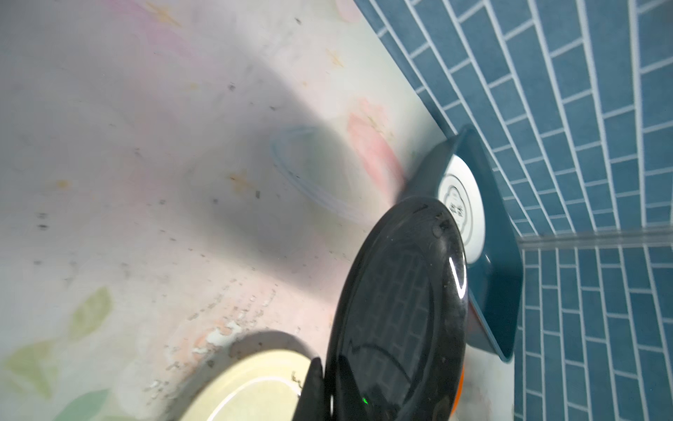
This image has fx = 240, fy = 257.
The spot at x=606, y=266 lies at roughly 64.5 cm from the camera.
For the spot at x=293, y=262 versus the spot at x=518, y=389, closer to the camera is the spot at x=293, y=262.
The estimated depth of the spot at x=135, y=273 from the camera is 16.6 cm.
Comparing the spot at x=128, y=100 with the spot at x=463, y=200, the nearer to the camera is the spot at x=128, y=100.
